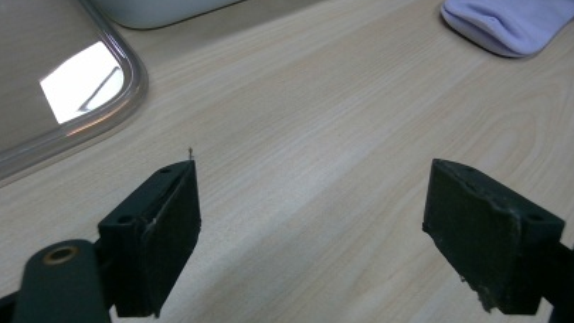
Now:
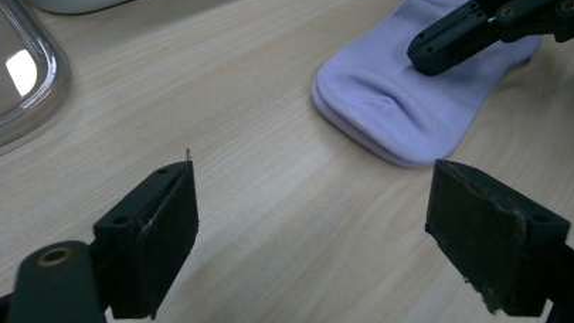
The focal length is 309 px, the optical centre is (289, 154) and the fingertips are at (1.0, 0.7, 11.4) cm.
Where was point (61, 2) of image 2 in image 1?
[135, 18]
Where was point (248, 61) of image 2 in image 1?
[294, 70]
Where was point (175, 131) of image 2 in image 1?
[233, 127]
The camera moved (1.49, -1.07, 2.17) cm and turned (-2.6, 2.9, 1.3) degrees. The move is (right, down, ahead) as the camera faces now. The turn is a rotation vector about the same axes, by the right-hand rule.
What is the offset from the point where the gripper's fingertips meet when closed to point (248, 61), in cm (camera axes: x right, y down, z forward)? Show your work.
Match in image 1: (294, 70)
Lens distortion: small
Without the rotation = (294, 70) rotated by (2.6, -2.9, -1.3) degrees = (276, 55)
Shift in x = 276 - 248 = 28 px
Pixels from centre = 276 - 289 = -13 px
Depth = (focal length * move right - pixels from centre * move ahead) / shift = (309 * 1.49 - (-13) * 2.17) / 28 = (460.41 - (-28.21)) / 28 = 488.62 / 28 = 17.5 cm
Right of the camera = (x - centre x) * depth / focal length = (248 - 289) * 17.5 / 309 = -2.3 cm
Down from the camera = (y - centre y) * depth / focal length = (61 - 154) * 17.5 / 309 = -5.3 cm
Offset = (right, down, depth) - fingertips = (-2.3, -5.3, 17.5) - (1.0, 0.7, 11.4) = (-3.3, -6.0, 6.1) cm
Would the fingertips close on that exact spot? no
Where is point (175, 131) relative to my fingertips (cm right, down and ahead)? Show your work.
Match in image 1: (233, 127)
Lens distortion: small
Without the rotation = (233, 127) rotated by (2.6, -2.9, -1.3) degrees = (216, 114)
Shift in x = 216 - 175 = 41 px
Pixels from centre = 216 - 289 = -73 px
Depth = (focal length * move right - pixels from centre * move ahead) / shift = (309 * 1.49 - (-73) * 2.17) / 41 = (460.41 - (-158.41)) / 41 = 618.82 / 41 = 15.1 cm
Right of the camera = (x - centre x) * depth / focal length = (175 - 289) * 15.1 / 309 = -5.6 cm
Down from the camera = (y - centre y) * depth / focal length = (131 - 154) * 15.1 / 309 = -1.1 cm
Offset = (right, down, depth) - fingertips = (-5.6, -1.1, 15.1) - (1.0, 0.7, 11.4) = (-6.6, -1.8, 3.7) cm
Would the fingertips close on that exact spot? no
